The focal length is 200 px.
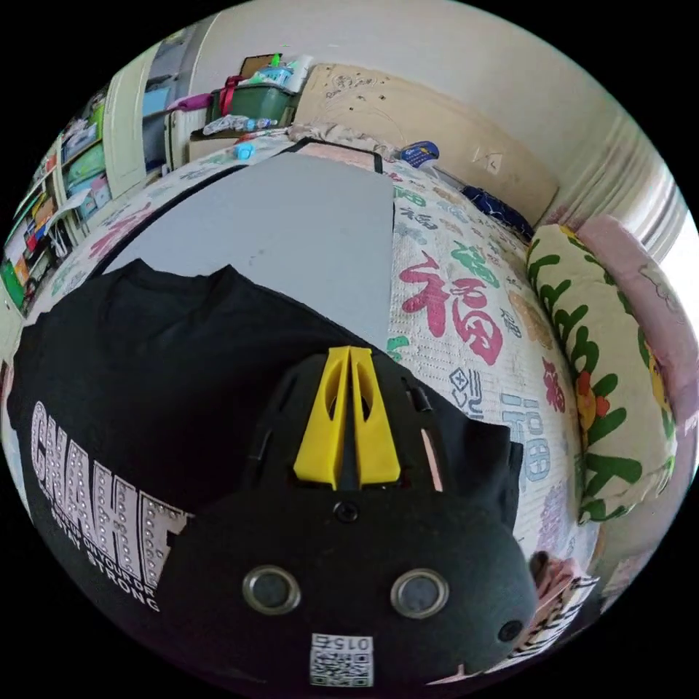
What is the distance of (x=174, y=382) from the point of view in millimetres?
202

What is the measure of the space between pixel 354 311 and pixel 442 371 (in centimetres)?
18.2

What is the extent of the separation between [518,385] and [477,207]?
1.56m

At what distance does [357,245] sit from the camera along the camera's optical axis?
1.402 ft

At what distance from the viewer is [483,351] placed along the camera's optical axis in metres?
0.39

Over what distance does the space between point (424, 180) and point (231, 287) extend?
147.4cm

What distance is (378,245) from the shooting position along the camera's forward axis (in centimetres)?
44.8

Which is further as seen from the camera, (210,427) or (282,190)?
(282,190)

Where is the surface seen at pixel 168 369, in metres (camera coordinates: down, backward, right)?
(0.017, -0.206, -0.234)

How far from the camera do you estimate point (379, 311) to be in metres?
0.35

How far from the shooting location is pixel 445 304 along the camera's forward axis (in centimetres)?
41.6

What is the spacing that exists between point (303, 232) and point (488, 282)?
57.6cm

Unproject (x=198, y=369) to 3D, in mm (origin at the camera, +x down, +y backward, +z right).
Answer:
(16, -219, -190)

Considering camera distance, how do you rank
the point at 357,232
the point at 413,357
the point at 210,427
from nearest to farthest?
the point at 210,427 < the point at 413,357 < the point at 357,232

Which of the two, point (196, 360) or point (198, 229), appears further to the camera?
point (198, 229)

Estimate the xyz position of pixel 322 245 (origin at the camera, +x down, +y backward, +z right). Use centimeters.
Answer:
(-23.5, -39.6, -5.8)

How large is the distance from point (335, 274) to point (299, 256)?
0.08m

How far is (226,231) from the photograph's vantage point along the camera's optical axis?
13.83 inches

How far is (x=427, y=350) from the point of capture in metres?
0.34

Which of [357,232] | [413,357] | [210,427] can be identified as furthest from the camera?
[357,232]

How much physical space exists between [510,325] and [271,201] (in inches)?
29.76

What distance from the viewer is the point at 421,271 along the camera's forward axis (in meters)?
0.45

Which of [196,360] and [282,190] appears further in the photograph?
[282,190]
